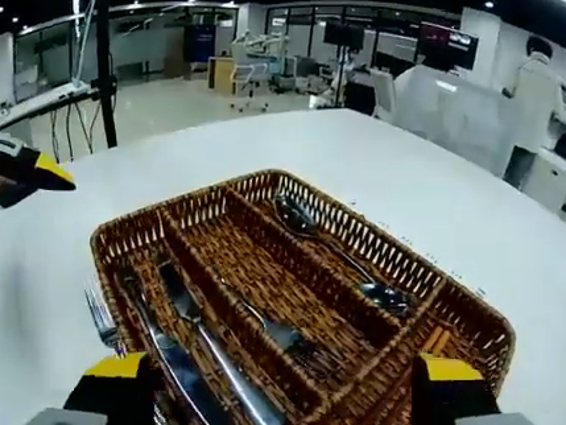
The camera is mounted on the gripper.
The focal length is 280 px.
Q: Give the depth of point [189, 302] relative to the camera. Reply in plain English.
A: Seen from the camera, point [189, 302] lies at a depth of 0.183 metres.
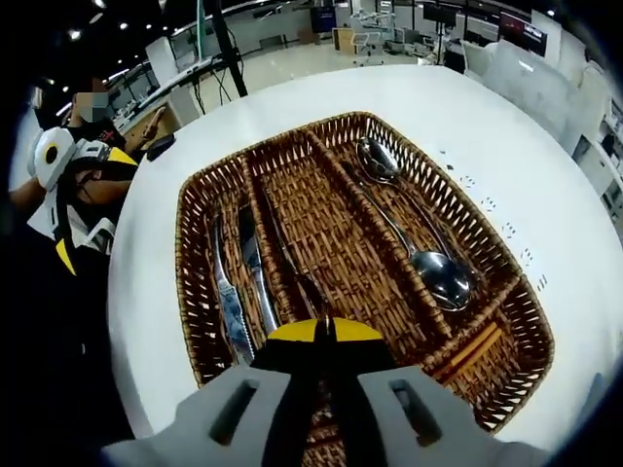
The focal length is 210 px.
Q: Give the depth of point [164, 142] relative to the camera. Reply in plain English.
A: Seen from the camera, point [164, 142] lies at a depth of 0.412 metres.
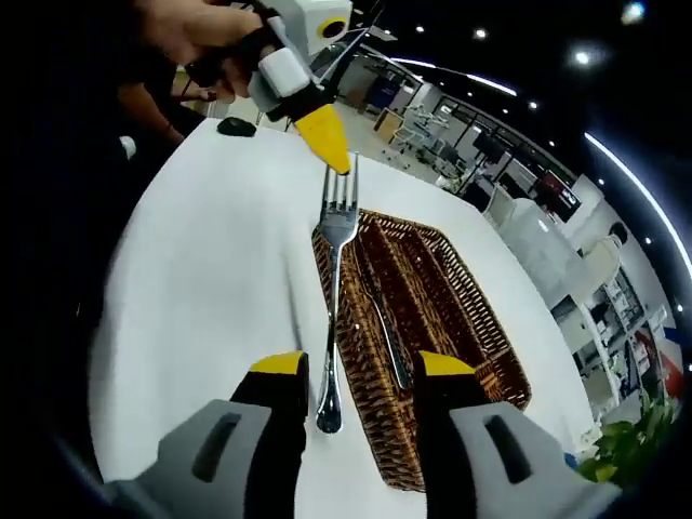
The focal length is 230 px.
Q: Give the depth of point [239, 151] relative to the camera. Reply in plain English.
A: Seen from the camera, point [239, 151] lies at a depth of 0.383 metres.
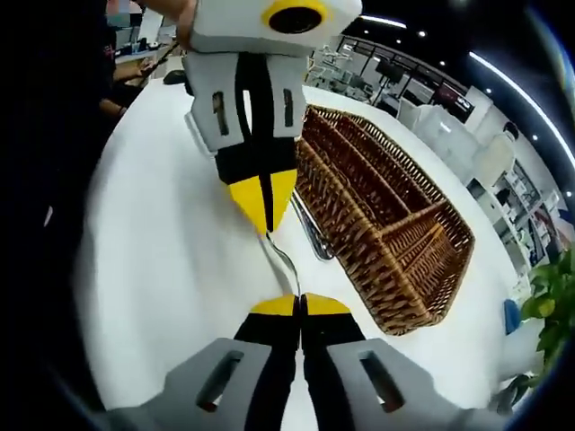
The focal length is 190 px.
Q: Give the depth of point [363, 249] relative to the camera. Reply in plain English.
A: Seen from the camera, point [363, 249] lies at a depth of 0.147 metres.
